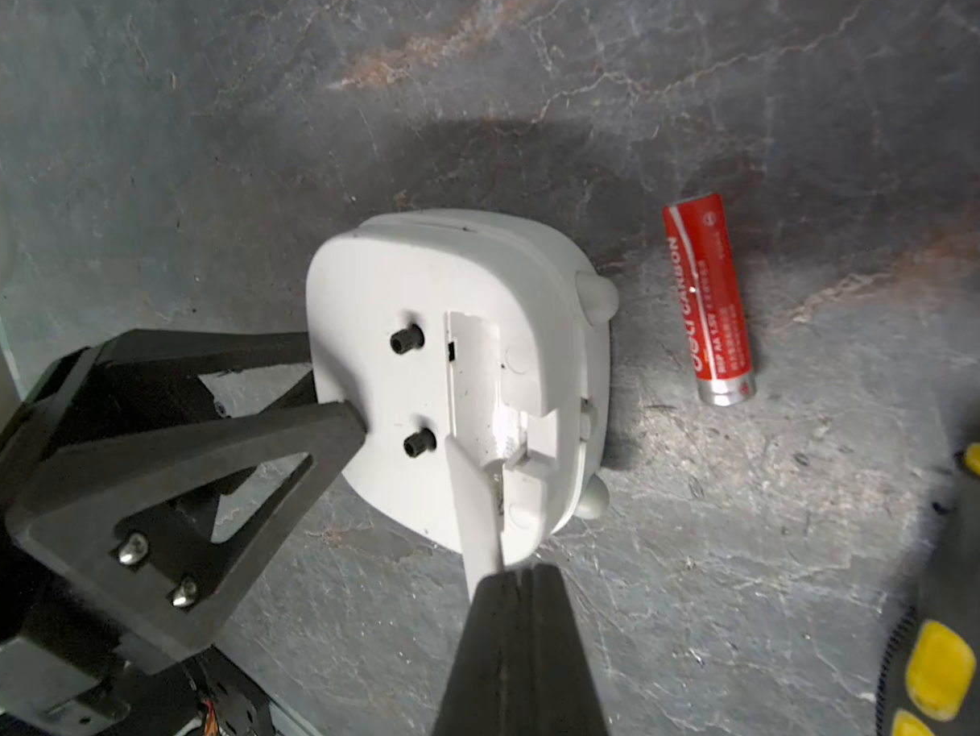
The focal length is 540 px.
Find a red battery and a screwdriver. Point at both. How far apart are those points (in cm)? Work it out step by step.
Red battery: at (692, 220), depth ≈ 12.4 cm
Screwdriver: at (956, 677), depth ≈ 11.1 cm
Gap across the image ≈ 10.3 cm
Depth gap = 12.4 − 11.1 = 1.3 cm
Straight-line distance = √(gap across the image² + depth gap²) = √(10.3² + 1.3²) = 10.4 cm
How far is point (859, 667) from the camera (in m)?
0.144
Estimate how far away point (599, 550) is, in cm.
18.3
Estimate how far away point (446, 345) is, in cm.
14.0
